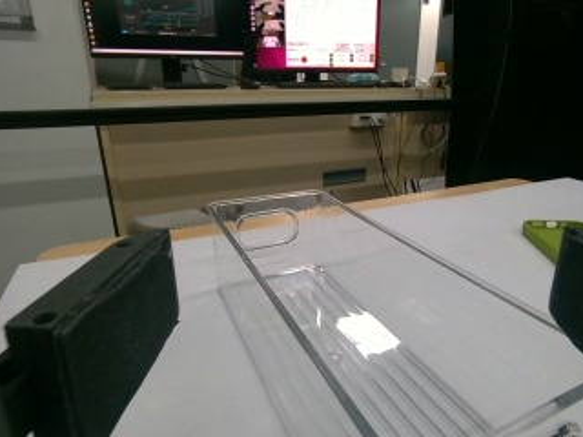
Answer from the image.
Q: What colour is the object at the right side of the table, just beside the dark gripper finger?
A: The object is green.
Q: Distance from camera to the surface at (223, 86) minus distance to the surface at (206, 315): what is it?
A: It's 133 cm deeper.
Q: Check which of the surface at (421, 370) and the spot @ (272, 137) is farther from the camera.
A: The spot @ (272, 137) lies farther out.
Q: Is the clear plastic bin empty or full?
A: It is empty.
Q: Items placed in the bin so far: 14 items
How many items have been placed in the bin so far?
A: So far, 14 items have been placed in the bin.
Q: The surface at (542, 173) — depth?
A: The camera is 145 cm from the surface at (542, 173).
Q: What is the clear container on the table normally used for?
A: It is normally used for storing and organising things.
